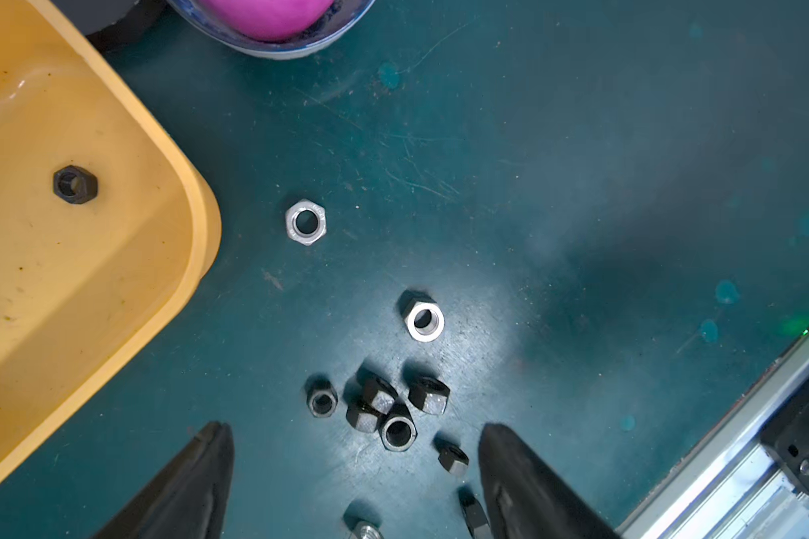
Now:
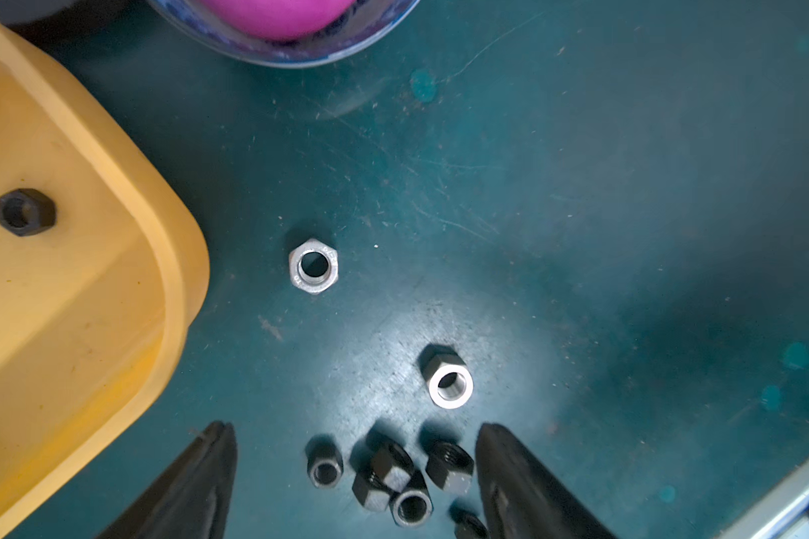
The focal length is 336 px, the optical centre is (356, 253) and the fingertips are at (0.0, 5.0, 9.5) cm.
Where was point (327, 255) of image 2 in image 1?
[317, 211]
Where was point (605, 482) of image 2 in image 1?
[570, 414]
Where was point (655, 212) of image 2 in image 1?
[588, 172]
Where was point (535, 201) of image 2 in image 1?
[487, 165]
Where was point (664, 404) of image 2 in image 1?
[616, 339]
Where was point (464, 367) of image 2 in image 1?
[436, 306]
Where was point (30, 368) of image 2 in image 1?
[74, 317]
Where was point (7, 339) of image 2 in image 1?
[55, 292]
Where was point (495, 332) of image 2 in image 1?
[462, 278]
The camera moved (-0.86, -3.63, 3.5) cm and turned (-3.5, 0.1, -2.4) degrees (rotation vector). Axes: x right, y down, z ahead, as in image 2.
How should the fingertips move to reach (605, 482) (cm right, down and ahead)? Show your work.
In image 1: (570, 414)
Lens distortion: small
Without the rotation = (570, 414) rotated by (3.5, -0.1, 2.4) degrees = (557, 398)
Disparity in y = 398 − 482 = -84 px
Pixels from centre = 398 − 253 = 145 px
Depth = (focal length × move down − pixels from centre × move ahead) ÷ disparity = (336 × (-3.63) − 145 × 3.5) ÷ (-84) = (-1219.68 − 507.5) ÷ (-84) = -1727.18 ÷ (-84) = 20.6 cm
Right of the camera ≈ 15.3 cm
Down from the camera ≈ 13.2 cm
From the fingertips = (right, down, depth) − fingertips = (15.3, 13.2, 20.6) − (0.0, 5.0, 9.5) = (15.3, 8.2, 11.1) cm
Between the fingers? no
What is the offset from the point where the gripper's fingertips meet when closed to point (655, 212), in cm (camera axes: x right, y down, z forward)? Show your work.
In image 1: (588, 172)
Lens distortion: small
Without the rotation = (588, 172) rotated by (3.5, -0.1, 2.4) degrees = (594, 160)
Disparity in x = 594 − 655 = -61 px
Pixels from centre = 594 − 356 = 238 px
Depth = (focal length × move right − pixels from centre × move ahead) ÷ disparity = (336 × (-0.86) − 238 × 3.5) ÷ (-61) = (-288.96 − 833) ÷ (-61) = -1121.96 ÷ (-61) = 18.4 cm
Right of the camera = (x − centre x) × depth ÷ focal length = (655 − 356) × 18.4 ÷ 336 = 16.4 cm
Down from the camera = (y − centre y) × depth ÷ focal length = (212 − 253) × 18.4 ÷ 336 = -2.2 cm
From the fingertips = (right, down, depth) − fingertips = (16.4, -2.2, 18.4) − (0.0, 5.0, 9.5) = (16.4, -7.2, 8.9) cm
Between the fingers? no
